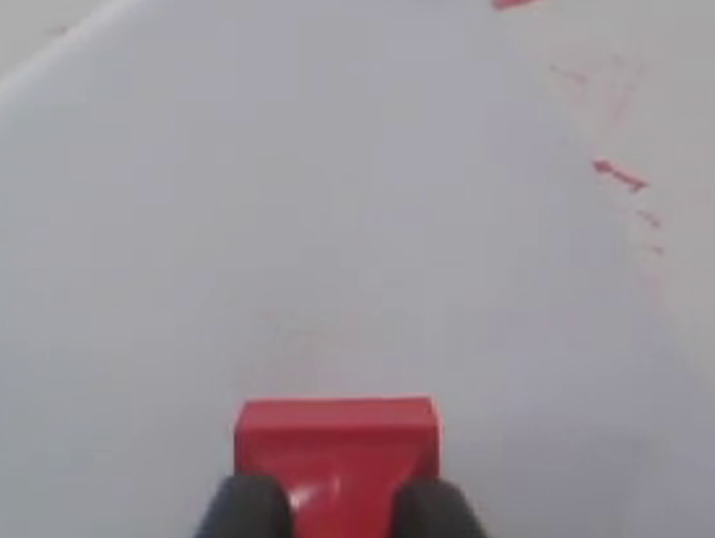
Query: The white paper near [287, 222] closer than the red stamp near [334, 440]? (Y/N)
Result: N
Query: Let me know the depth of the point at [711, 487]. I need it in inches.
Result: Approx. 7.0 in
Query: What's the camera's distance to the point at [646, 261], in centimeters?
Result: Approx. 17.8 cm
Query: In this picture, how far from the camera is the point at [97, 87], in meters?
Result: Approx. 0.178 m
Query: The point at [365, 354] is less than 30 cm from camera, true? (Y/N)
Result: Y
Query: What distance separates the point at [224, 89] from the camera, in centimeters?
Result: Approx. 17.8 cm
